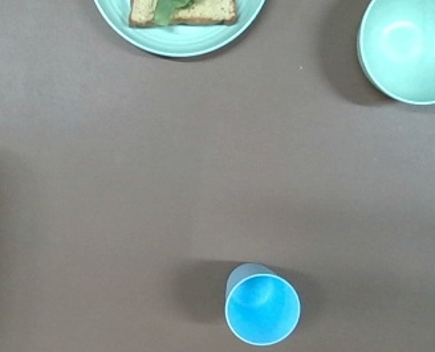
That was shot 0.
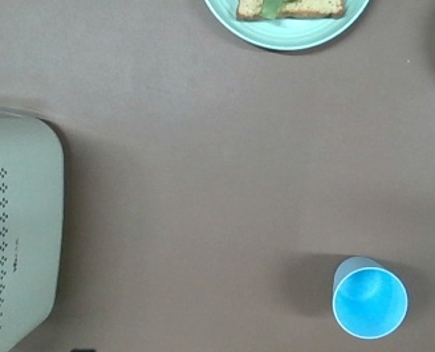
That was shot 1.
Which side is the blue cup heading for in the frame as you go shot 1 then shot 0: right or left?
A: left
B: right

A

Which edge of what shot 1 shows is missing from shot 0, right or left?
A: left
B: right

A

